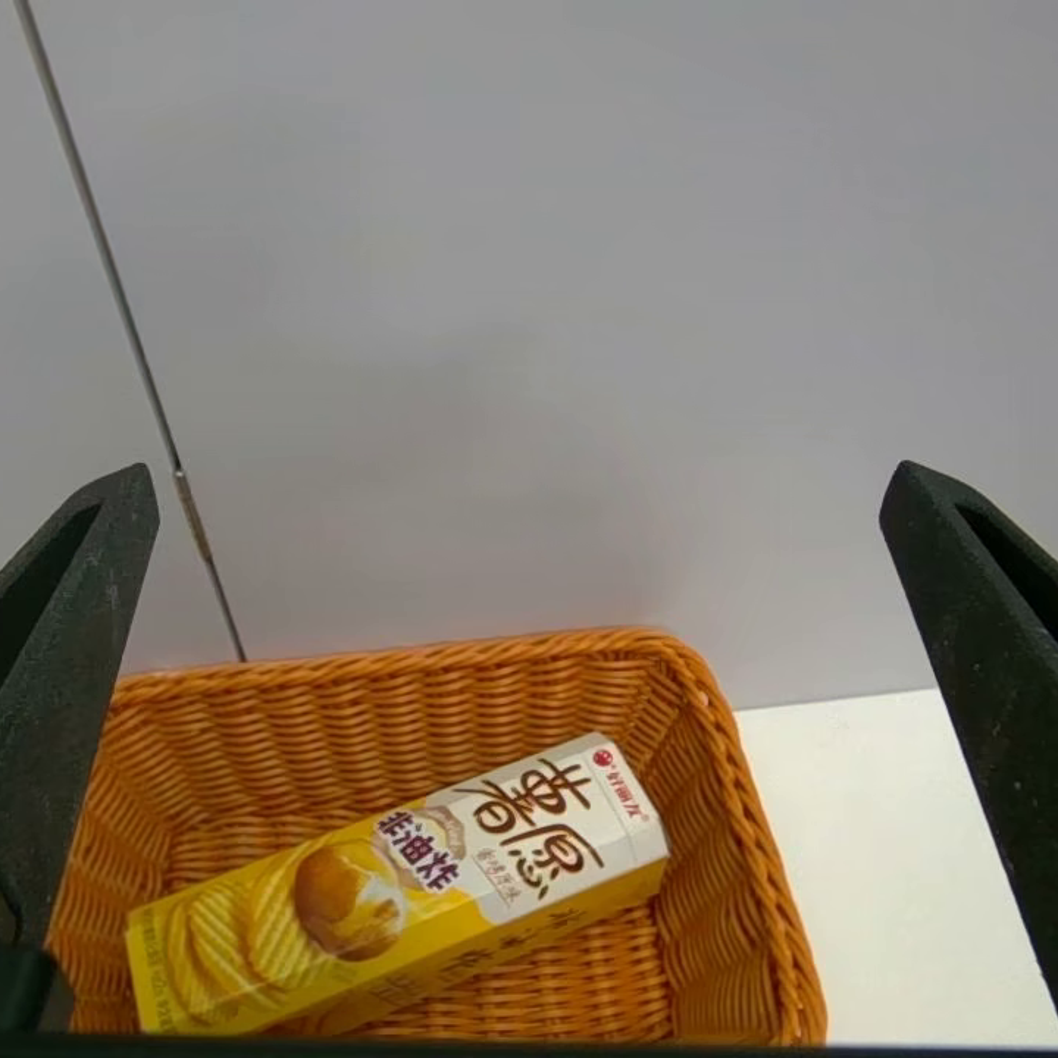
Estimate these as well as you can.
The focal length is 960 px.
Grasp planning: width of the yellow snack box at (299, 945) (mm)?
~73 mm

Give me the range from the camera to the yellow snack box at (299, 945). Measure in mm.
~366 mm

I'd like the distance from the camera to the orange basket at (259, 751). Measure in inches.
~18 in

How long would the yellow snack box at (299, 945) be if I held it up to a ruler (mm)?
~214 mm

